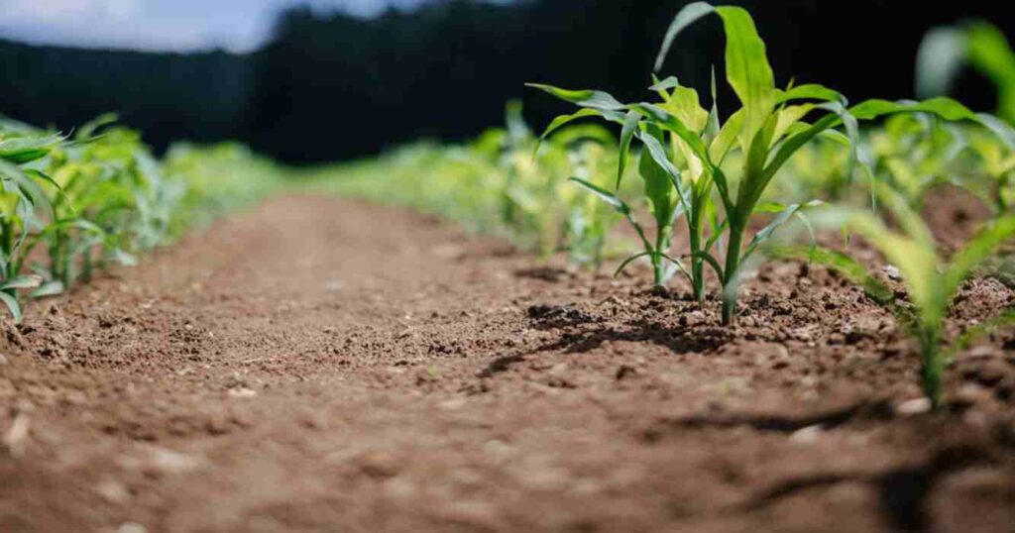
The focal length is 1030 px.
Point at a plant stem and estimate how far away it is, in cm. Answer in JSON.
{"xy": [732, 274], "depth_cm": 79.1}
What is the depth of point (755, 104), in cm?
75.1
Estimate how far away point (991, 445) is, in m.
0.534
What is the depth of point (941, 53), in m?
0.495
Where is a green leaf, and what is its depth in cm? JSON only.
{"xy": [582, 97], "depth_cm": 73.9}
